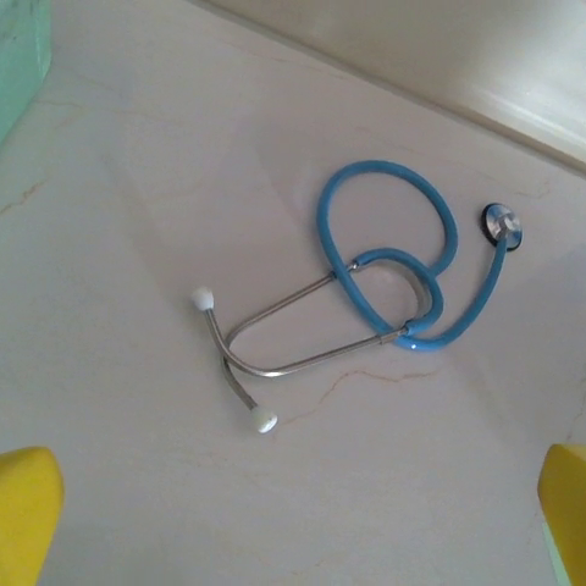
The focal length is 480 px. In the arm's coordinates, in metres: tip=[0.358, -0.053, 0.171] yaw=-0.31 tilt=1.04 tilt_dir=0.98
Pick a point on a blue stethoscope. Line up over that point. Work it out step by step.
Blue stethoscope: pixel (430, 289)
Going straight down, the gripper lands at: (152, 529)
Error right in the picture: about 0.173 m
Error up in the picture: about 0.159 m
Picture right, in the arm's axes = (cos(yaw), sin(yaw)) = (cos(-0.31), sin(-0.31)) = (0.952, -0.305)
Picture up, in the arm's axes = (-sin(yaw), cos(yaw)) = (0.305, 0.952)
Move = error right * picture right + error up * picture up = 0.173 * (0.952, -0.305) + 0.159 * (0.305, 0.952) = (0.213, 0.099) m
New position = tip + move = (0.358, -0.053) + (0.213, 0.099) = (0.571, 0.046) m
Distance to move = sqrt(0.213^2 + 0.099^2) = 0.235 m
Lined up already (within 0.02 m)? 0.235 >= 0.02, so no
